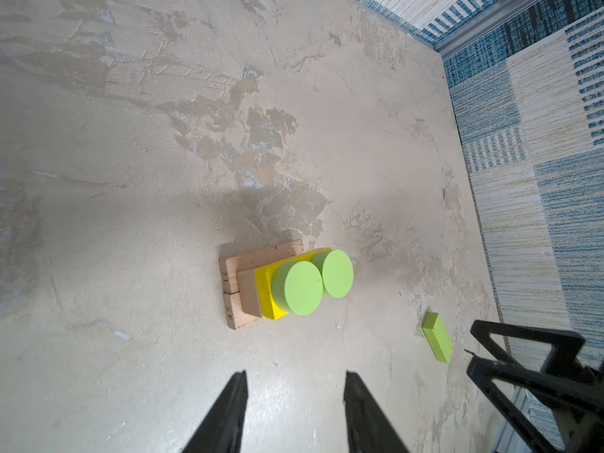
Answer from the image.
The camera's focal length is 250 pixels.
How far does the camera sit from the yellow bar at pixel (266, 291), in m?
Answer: roughly 0.162 m
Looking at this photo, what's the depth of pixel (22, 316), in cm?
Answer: roughly 13.2 cm
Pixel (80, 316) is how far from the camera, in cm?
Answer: roughly 14.6 cm
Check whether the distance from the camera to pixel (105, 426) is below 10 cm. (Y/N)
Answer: N
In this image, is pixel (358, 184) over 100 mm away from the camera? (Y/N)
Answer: Y
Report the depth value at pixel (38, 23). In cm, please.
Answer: roughly 14.8 cm
